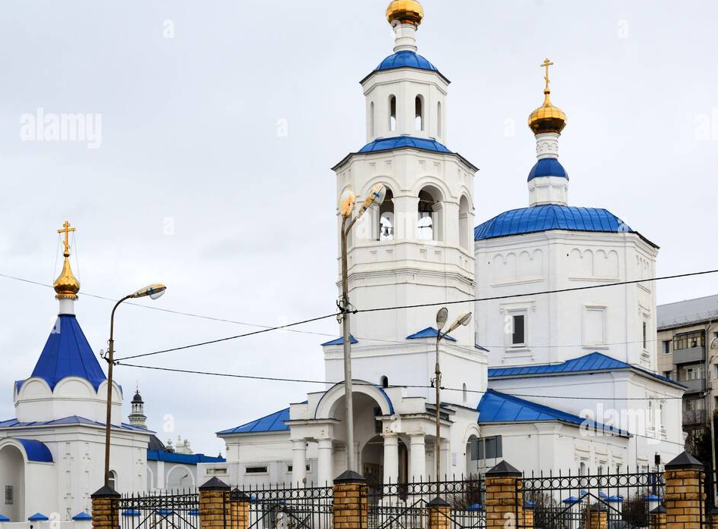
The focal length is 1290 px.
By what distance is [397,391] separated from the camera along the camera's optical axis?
3730cm

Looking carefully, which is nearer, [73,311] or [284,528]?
[284,528]

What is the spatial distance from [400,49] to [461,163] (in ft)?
13.5

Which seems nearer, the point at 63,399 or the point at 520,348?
the point at 63,399

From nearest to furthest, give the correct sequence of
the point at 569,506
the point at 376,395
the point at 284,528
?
the point at 569,506
the point at 284,528
the point at 376,395

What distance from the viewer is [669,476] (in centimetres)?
1569

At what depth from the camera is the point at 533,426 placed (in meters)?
40.6

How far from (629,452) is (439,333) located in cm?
2238

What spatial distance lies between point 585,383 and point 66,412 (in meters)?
18.5

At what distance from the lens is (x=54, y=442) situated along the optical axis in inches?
1551

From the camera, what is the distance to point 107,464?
83.7ft

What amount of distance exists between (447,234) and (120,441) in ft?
40.4

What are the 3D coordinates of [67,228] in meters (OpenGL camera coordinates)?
(-9.27, 1.15, -41.47)

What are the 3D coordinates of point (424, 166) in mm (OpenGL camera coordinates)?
(2018, 3021, -39764)

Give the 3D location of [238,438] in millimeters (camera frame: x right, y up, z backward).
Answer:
(-3971, -5755, -42959)

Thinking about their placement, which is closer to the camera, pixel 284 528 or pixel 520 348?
pixel 284 528

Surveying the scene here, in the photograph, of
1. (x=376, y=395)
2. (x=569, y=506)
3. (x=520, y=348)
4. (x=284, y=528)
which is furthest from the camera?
(x=520, y=348)

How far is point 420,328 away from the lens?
131 ft

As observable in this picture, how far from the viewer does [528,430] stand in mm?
40684

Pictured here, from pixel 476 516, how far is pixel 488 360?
3009 cm

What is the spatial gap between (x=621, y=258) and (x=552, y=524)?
30662 millimetres

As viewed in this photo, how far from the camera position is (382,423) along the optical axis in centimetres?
3719

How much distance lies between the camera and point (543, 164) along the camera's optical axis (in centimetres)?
5161
